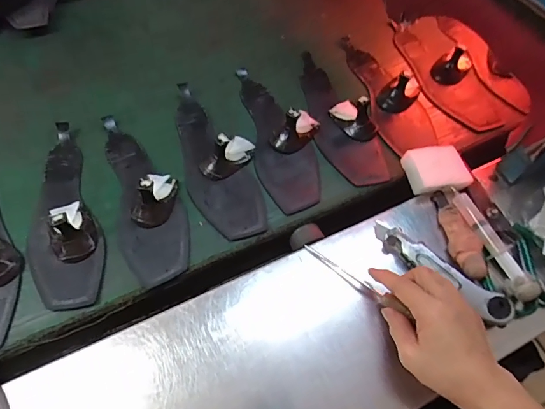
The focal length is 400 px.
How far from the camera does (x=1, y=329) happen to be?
1.403 feet

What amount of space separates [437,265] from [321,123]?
25.8cm

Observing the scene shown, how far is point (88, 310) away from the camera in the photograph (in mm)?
442

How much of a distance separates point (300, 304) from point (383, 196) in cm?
19.1

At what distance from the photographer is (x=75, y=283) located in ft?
1.49

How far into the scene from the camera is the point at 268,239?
0.50 m

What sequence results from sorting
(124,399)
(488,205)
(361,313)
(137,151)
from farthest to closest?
(137,151) → (488,205) → (361,313) → (124,399)

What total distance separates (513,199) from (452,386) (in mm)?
291

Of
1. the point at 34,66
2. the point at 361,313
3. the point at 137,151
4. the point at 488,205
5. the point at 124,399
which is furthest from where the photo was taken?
the point at 34,66

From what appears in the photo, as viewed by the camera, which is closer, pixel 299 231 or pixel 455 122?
pixel 299 231

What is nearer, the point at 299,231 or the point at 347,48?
the point at 299,231

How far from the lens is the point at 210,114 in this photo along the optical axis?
59.0 centimetres

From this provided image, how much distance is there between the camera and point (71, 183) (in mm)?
518

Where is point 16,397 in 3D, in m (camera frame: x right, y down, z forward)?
(-0.246, 0.185, 0.385)

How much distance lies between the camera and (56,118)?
0.58m

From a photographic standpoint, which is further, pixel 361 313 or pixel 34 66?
pixel 34 66

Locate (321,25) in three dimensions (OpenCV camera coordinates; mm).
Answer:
(90, -326, 728)

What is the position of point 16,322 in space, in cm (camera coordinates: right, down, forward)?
(-27.7, 12.7, 43.3)

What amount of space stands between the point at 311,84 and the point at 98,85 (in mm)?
330

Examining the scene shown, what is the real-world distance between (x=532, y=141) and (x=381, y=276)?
0.25m

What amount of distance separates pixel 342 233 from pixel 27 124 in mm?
470

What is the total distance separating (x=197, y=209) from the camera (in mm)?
508

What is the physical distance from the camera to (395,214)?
1.660 ft
